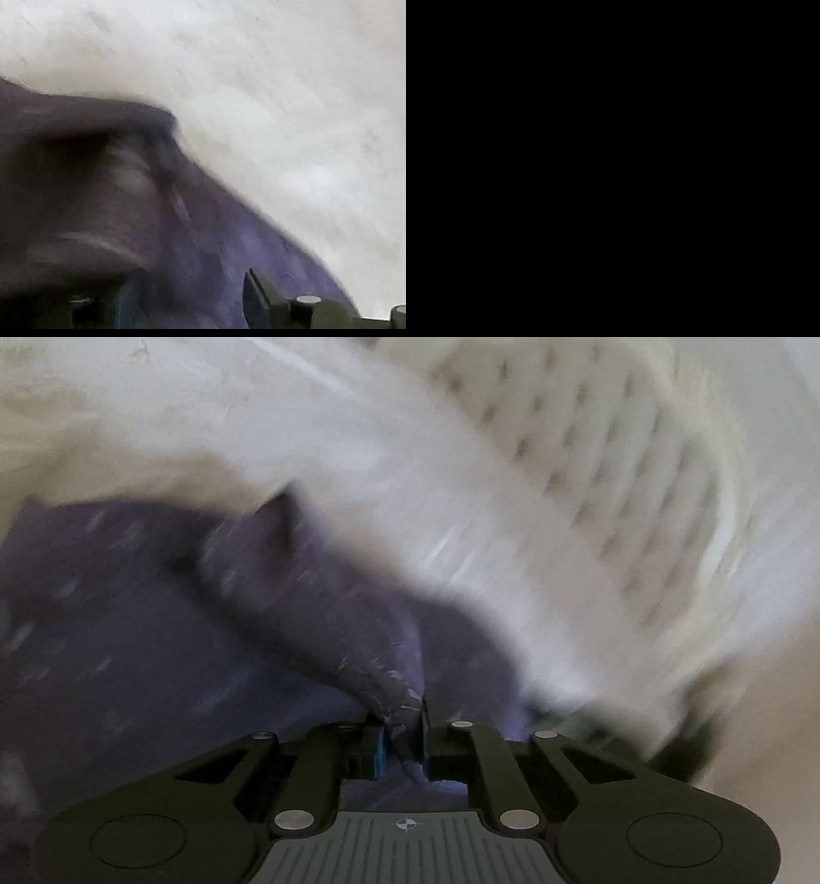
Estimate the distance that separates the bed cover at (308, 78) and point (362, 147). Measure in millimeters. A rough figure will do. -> About 98 mm
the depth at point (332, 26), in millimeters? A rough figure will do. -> About 523 mm
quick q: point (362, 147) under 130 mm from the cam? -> No
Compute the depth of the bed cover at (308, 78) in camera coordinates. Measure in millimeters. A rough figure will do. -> About 398 mm
